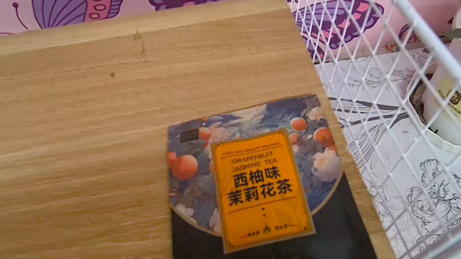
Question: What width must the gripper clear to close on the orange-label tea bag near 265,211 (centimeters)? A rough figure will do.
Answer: Roughly 4 cm

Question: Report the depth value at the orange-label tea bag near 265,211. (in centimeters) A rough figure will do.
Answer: Roughly 13 cm

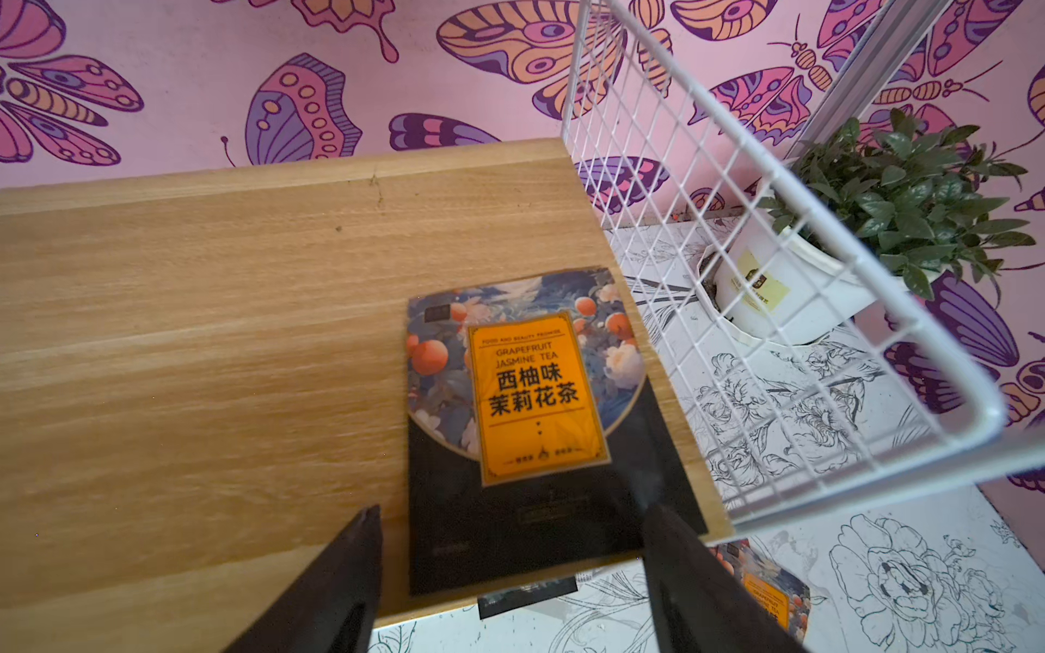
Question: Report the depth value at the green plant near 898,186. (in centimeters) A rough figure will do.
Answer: Roughly 30 cm

